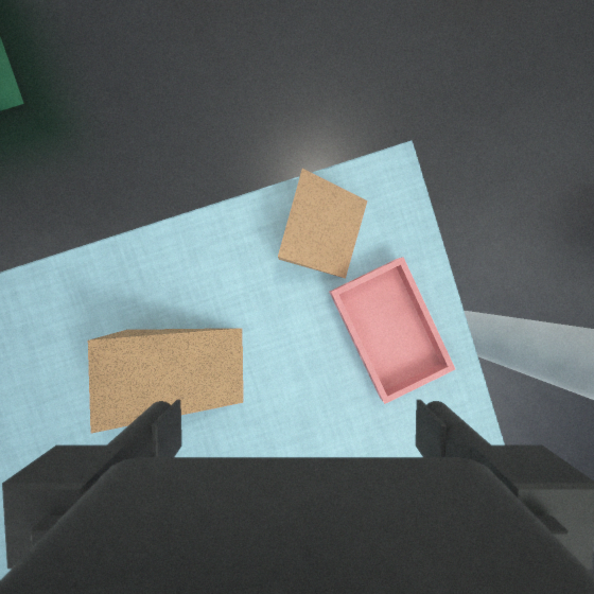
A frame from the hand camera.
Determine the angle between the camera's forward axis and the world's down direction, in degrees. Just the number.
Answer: 3
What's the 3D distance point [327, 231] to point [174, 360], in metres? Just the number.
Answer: 0.200
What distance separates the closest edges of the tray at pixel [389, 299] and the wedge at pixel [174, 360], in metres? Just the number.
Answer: 0.103
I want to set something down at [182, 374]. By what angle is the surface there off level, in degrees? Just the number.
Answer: 30
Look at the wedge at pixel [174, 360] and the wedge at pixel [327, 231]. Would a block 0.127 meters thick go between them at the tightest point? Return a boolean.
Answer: False
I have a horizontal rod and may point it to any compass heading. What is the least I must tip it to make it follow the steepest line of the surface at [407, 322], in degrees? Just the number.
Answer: 0
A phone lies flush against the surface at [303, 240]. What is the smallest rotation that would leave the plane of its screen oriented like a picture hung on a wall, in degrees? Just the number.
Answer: 62
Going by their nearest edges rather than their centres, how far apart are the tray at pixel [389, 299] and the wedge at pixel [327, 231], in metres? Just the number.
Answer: 0.005
